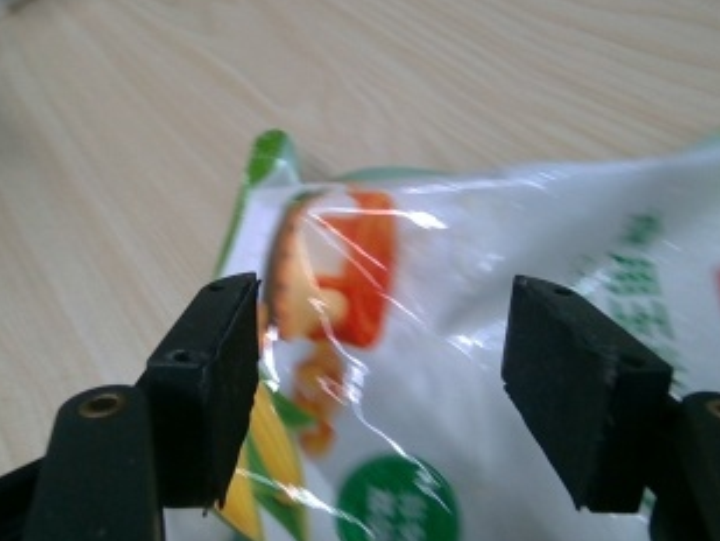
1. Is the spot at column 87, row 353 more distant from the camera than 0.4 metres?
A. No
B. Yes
A. No
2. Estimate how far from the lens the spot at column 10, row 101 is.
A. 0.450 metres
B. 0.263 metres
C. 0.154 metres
B. 0.263 metres
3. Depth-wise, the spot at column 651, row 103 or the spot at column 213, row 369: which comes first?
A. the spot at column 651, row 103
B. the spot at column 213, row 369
B. the spot at column 213, row 369
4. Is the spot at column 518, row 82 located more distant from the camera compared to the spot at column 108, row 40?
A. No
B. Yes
A. No
